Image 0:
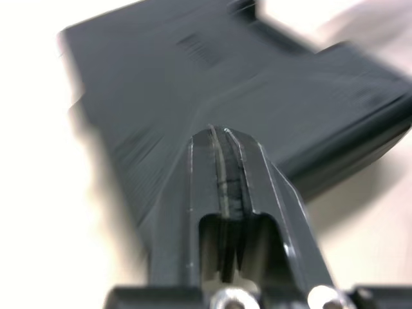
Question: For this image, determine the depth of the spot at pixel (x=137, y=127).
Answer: 14.1 centimeters

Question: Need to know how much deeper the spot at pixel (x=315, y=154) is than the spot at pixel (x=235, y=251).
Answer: 5.3 centimeters

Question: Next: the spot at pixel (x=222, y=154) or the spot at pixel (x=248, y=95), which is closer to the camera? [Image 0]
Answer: the spot at pixel (x=222, y=154)

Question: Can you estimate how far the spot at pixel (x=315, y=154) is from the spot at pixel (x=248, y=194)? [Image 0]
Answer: 6.9 centimeters

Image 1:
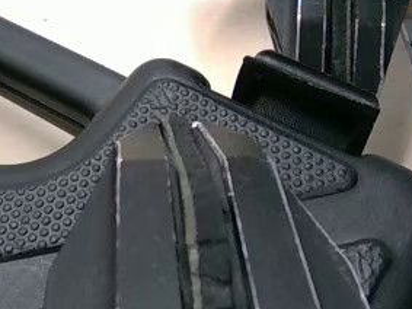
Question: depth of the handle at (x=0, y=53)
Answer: 14.8 centimeters

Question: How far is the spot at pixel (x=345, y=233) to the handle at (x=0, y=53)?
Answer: 10.0 centimeters

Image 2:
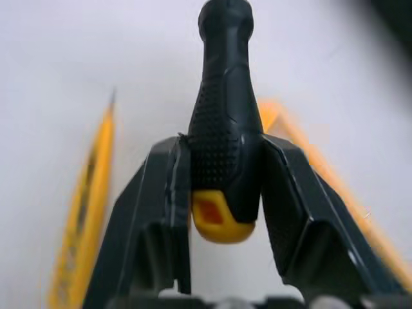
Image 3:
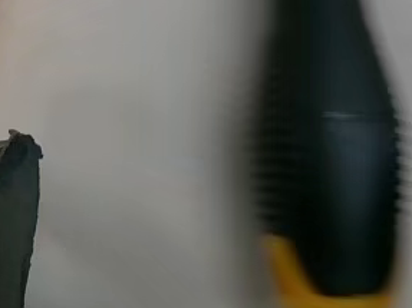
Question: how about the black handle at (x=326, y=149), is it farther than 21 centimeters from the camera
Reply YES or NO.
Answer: NO

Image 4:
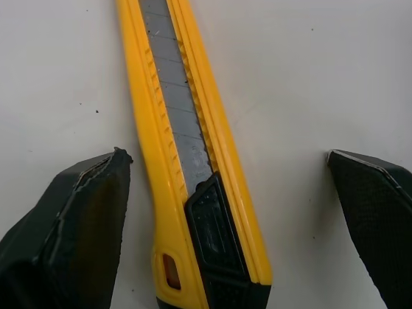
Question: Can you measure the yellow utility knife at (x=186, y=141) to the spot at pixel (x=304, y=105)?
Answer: 4.5 centimeters

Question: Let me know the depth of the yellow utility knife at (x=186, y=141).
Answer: 9.1 centimeters

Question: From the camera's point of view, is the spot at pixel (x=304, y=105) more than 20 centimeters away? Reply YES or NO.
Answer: NO

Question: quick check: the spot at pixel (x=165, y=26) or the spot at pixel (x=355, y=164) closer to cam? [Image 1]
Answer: the spot at pixel (x=355, y=164)

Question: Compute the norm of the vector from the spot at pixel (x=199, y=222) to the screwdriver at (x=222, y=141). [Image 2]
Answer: 2.6 centimeters

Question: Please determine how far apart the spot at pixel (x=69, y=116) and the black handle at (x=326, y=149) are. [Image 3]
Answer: 5.4 centimeters

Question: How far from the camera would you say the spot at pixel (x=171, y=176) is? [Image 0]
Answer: 7.0 centimeters

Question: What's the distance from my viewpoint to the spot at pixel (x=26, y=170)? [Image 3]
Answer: 9.5 centimeters

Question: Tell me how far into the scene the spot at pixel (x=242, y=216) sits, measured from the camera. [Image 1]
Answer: 6.7 centimeters

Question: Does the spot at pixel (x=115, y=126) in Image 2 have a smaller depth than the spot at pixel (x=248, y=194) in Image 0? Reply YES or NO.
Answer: NO

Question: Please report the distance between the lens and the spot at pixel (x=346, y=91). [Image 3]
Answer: 9.8 centimeters

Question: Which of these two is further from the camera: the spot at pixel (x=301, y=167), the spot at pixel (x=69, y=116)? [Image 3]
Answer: the spot at pixel (x=69, y=116)

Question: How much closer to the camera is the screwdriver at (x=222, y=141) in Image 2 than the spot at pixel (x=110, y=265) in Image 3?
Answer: 3.4 centimeters

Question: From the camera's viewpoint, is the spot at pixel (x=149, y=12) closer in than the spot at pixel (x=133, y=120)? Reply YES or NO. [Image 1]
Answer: NO

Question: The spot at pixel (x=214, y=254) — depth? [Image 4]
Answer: 8.0 centimeters

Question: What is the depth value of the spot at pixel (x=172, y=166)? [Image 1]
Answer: 7.5 centimeters

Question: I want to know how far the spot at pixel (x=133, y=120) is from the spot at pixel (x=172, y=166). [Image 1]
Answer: 3.4 centimeters

